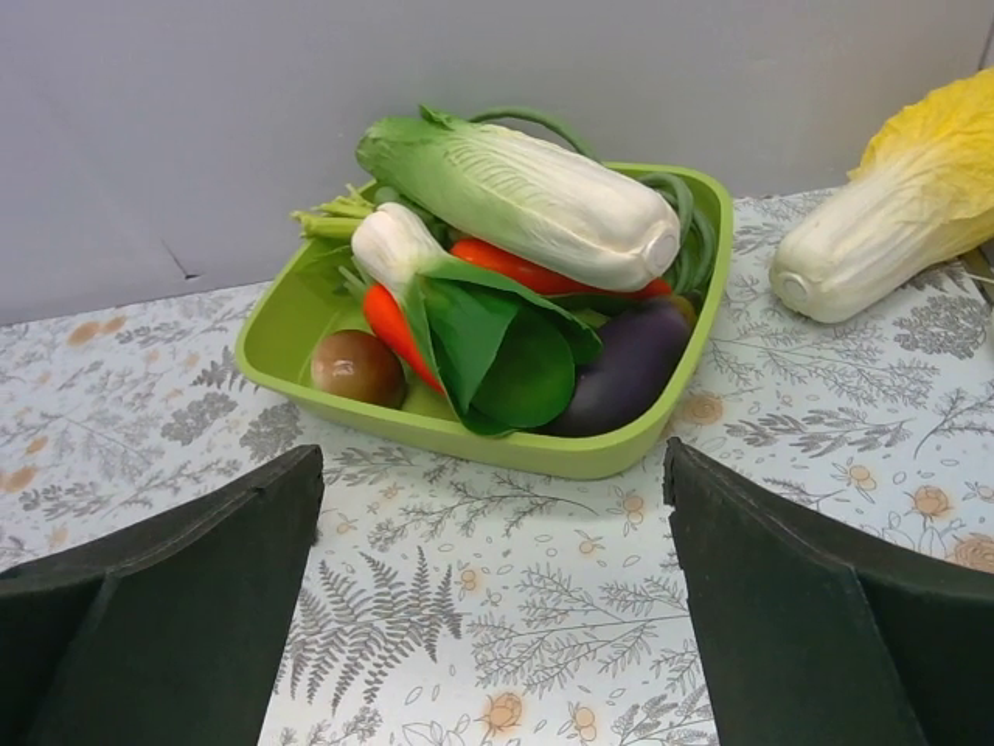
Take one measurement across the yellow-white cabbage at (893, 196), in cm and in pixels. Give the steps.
Physical span ≈ 10.0 cm
Edge pixels: (866, 147), (931, 266)
Span in the image = √((931 − 866)² + (266 − 147)²) = 136 px
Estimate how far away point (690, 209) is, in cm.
43.2
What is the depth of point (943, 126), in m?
0.412
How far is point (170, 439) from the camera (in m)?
0.548
